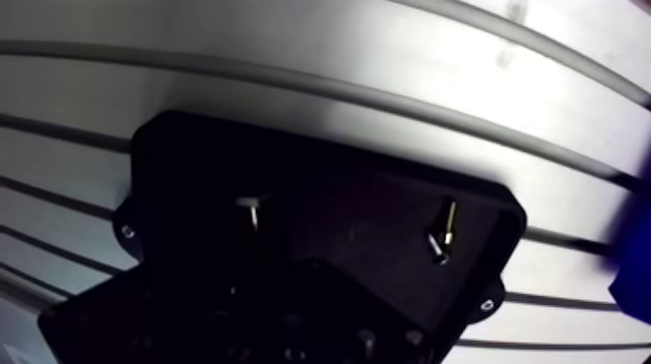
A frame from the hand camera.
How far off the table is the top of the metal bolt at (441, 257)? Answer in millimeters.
16 mm
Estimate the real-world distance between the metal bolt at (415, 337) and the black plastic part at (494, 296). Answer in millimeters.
136 mm
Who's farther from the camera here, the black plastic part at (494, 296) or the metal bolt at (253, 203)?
the black plastic part
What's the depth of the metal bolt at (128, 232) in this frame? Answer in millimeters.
196 mm
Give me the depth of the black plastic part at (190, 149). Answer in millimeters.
174 mm
